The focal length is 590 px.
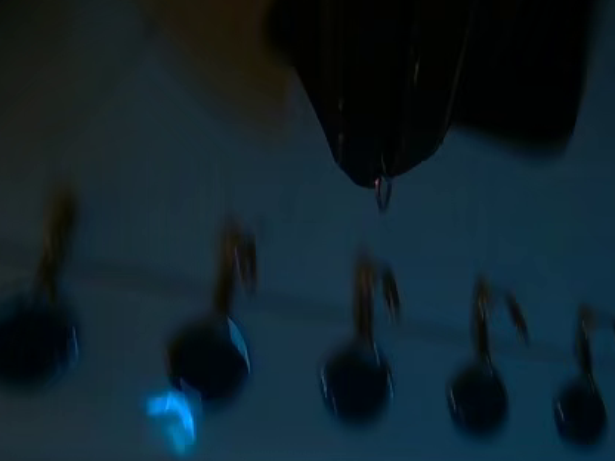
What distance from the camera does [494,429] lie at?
168 millimetres

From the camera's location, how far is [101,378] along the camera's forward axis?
0.445 ft

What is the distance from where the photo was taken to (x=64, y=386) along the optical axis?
133 millimetres

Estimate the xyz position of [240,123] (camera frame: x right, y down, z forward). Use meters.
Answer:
(-0.017, -0.028, 0.153)

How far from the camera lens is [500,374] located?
0.171 meters

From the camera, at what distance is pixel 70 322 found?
0.134 m

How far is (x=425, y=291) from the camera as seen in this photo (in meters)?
0.167

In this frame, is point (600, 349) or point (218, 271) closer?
point (218, 271)

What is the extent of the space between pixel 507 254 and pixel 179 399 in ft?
0.344

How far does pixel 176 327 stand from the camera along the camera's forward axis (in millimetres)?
142

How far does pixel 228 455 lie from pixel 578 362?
0.372 ft

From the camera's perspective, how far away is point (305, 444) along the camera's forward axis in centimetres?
15.0

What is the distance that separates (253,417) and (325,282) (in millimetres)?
39

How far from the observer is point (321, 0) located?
0.069 metres

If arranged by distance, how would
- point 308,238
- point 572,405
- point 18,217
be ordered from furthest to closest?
1. point 572,405
2. point 308,238
3. point 18,217

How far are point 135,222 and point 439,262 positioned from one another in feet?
0.279

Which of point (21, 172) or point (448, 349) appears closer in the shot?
point (21, 172)

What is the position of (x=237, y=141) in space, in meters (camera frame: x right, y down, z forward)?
(-0.018, -0.023, 0.153)

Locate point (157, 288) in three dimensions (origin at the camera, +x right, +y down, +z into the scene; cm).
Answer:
(-3.6, 1.4, 14.2)

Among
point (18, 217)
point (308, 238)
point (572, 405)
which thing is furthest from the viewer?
point (572, 405)

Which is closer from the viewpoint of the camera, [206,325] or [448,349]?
[206,325]

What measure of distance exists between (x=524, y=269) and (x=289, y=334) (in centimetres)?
7.9
